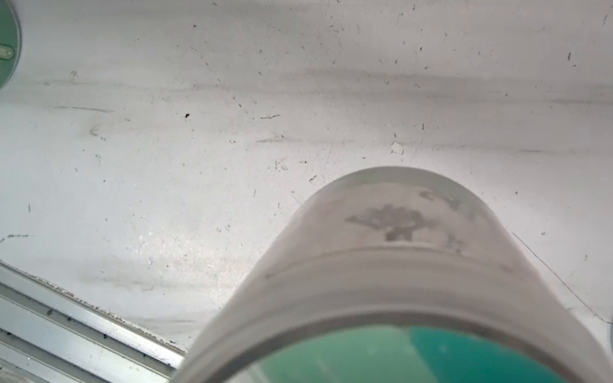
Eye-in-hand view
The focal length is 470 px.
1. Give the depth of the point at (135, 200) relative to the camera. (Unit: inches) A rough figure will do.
14 in.
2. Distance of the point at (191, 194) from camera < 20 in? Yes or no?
Yes.
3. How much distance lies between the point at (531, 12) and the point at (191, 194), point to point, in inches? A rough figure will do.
10 in.
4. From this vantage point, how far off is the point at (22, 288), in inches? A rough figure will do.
15 in.
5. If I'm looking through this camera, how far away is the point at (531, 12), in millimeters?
289 mm.
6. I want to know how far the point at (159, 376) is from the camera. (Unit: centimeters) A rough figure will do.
36 cm.
